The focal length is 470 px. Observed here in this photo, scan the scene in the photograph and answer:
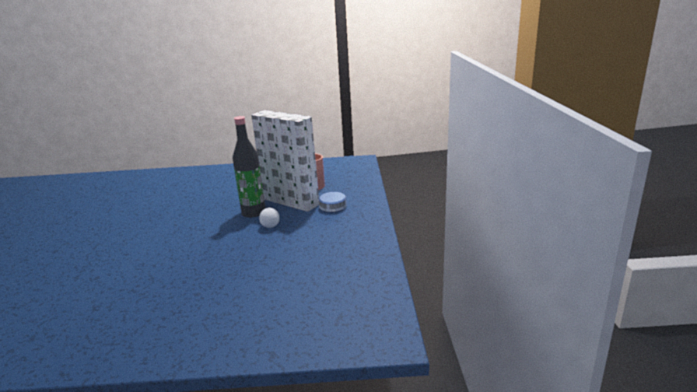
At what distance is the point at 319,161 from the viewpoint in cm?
156.5

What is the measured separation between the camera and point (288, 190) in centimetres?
146.3

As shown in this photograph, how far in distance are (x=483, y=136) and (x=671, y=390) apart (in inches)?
49.71

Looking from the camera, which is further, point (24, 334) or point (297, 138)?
point (297, 138)

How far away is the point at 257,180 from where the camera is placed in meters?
1.400

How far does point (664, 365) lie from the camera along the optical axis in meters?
1.878

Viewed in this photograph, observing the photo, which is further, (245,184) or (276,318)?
(245,184)

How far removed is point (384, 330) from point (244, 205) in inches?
26.18

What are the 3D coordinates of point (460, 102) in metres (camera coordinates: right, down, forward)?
(0.397, -0.333, 1.669)

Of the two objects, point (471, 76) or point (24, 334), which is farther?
point (471, 76)

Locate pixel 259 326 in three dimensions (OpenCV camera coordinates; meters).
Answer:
(-0.183, 0.267, 0.963)

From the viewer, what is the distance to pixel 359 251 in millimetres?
1212

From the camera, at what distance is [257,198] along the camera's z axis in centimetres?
141.4

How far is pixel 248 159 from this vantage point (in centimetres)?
135.9

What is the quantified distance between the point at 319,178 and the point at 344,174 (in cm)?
15.8

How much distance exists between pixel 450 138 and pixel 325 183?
1.821 feet

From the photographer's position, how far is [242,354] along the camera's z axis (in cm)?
89.1
